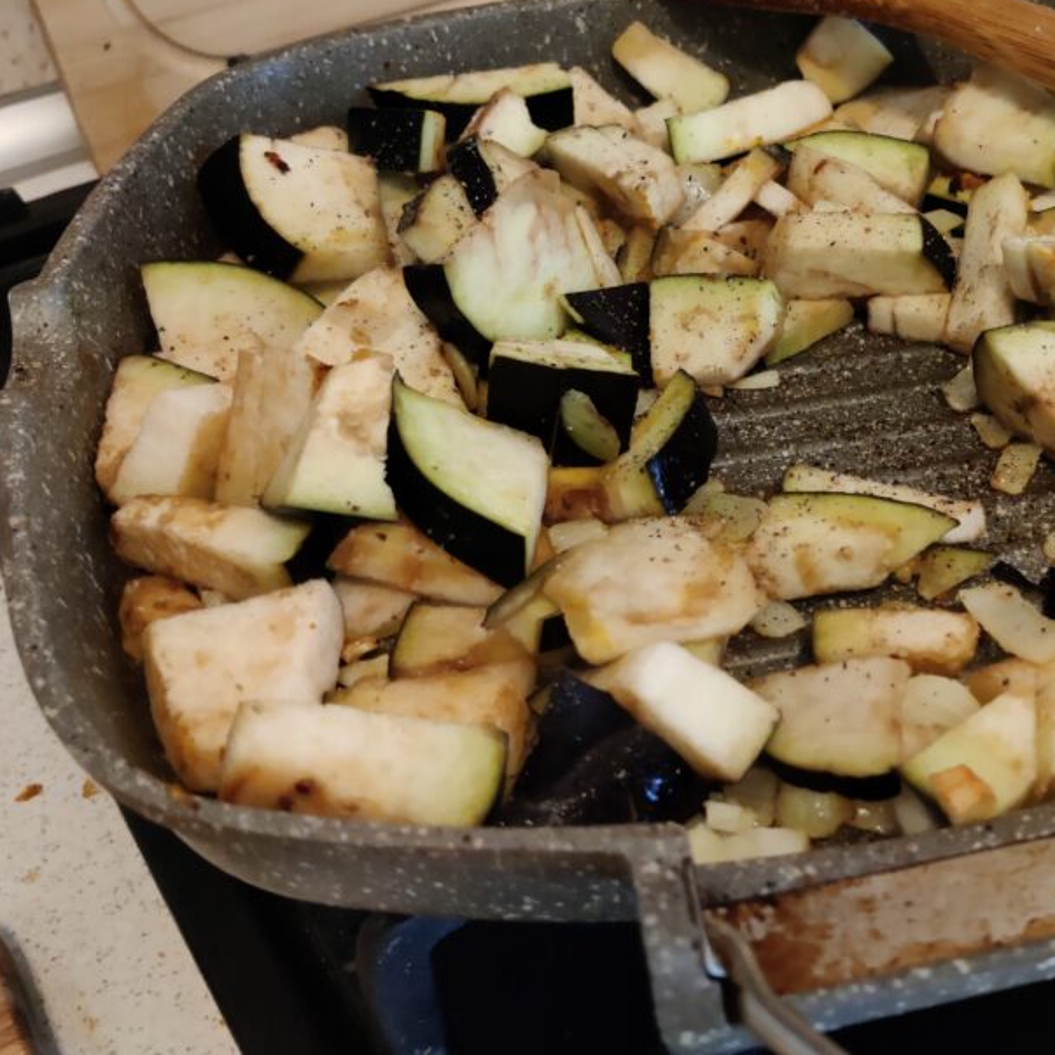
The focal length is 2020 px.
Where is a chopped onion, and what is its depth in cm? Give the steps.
Pixel: (744, 844)
Endpoints: (688, 845), (810, 842)
Size in pixels = sqrt((810 - 688)^2 + (845 - 842)^2) = 122 px
Real size: about 2.3 cm
Distance = focal length * real size / size in pixels = 2020 * 2.3 / 122 = 38.1 cm
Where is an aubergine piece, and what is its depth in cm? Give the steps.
Pixel: (613, 786)
Endpoints: (501, 810), (707, 779)
Size in pixels = sqrt((707 - 501)^2 + (810 - 779)^2) = 208 px
Real size: about 3.9 cm
Distance = focal length * real size / size in pixels = 2020 * 3.9 / 208 = 37.9 cm
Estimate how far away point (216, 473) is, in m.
0.443
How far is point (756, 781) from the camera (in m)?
0.405
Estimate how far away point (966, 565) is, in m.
0.450
